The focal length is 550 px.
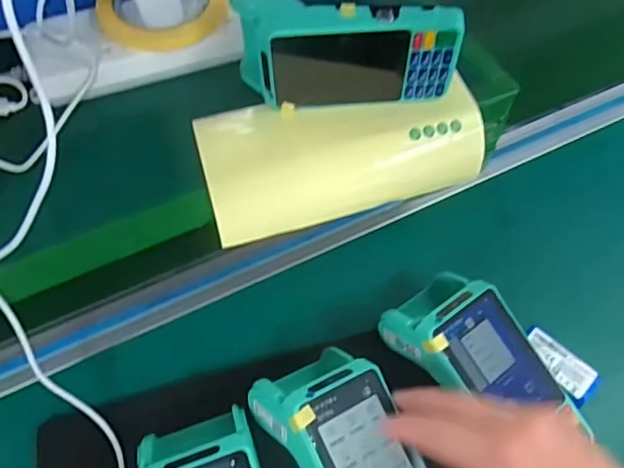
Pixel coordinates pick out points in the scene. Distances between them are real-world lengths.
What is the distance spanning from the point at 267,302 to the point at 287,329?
3.2cm

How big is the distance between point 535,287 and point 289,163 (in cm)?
41.1

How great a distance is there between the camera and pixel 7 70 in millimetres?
453

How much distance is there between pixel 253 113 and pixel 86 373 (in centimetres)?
24.8

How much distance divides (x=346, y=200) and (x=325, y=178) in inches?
0.95

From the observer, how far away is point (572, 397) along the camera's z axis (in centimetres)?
41.0

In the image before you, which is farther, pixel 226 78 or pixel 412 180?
pixel 226 78

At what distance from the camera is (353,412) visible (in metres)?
0.367

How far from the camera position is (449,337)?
1.260 ft

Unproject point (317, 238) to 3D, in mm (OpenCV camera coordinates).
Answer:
(6, 4, 520)

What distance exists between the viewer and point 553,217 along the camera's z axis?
2.233 feet

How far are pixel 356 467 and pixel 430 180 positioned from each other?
0.230 m

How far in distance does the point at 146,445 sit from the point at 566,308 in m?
0.526

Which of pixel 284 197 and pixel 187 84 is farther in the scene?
pixel 187 84

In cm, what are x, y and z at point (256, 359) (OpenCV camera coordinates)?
(-5.1, 11.5, 50.0)

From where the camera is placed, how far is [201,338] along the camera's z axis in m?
0.493

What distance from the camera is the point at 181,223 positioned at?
1.513 ft

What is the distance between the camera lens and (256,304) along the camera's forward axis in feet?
1.667

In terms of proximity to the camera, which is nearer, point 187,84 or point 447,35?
point 447,35

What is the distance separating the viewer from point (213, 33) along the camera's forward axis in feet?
1.479

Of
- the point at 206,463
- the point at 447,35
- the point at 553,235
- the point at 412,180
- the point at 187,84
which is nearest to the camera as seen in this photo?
the point at 206,463

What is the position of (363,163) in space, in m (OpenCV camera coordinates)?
(0.041, -0.056, 0.436)

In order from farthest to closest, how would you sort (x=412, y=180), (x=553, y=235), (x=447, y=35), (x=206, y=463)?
(x=553, y=235) → (x=412, y=180) → (x=447, y=35) → (x=206, y=463)
